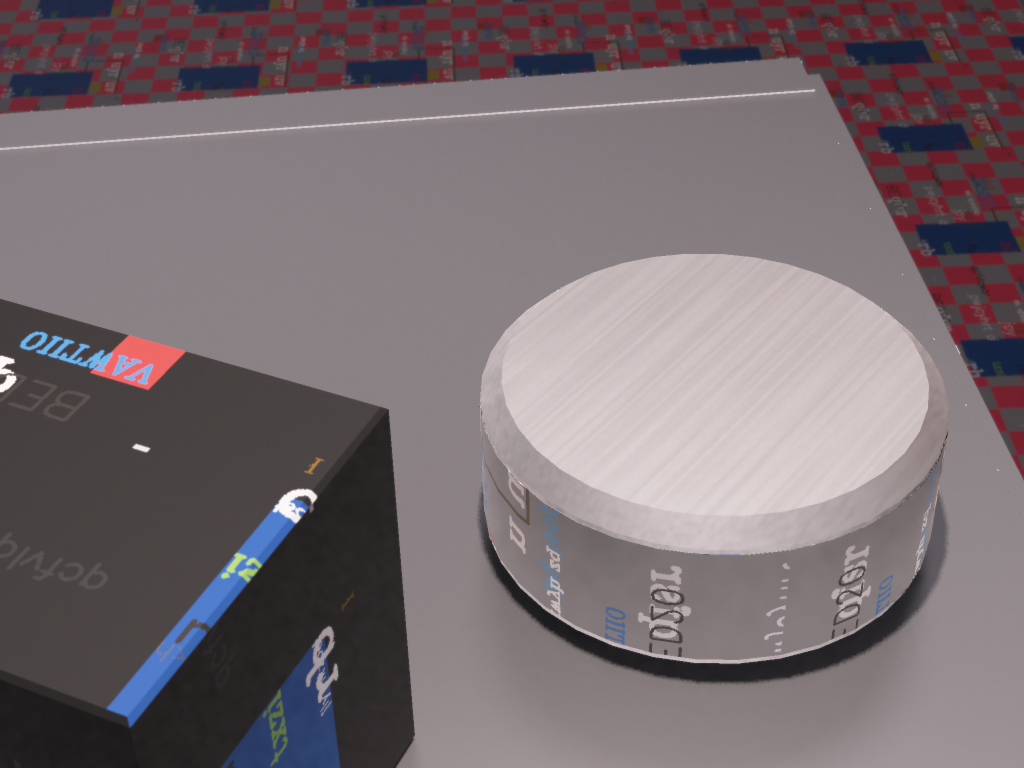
Q1. What distance separates the can seen at (711, 457) from the point at (789, 474)? Answer in a sentence.
A1. distance from the can seen at (711, 457) to the point at (789, 474) is roughly 0.014 metres

Q2. What distance separates the point at (513, 506) from the point at (564, 76)? Answer in a sentence.
A2. distance from the point at (513, 506) to the point at (564, 76) is roughly 0.198 metres

Q3. What distance separates the point at (791, 513) from the point at (357, 488)? Answer in a sentence.
A3. distance from the point at (791, 513) to the point at (357, 488) is roughly 0.079 metres

Q4. What distance separates the point at (842, 332) from the point at (951, 697)? Answer in a sentence.
A4. distance from the point at (842, 332) to the point at (951, 697) is roughly 0.070 metres

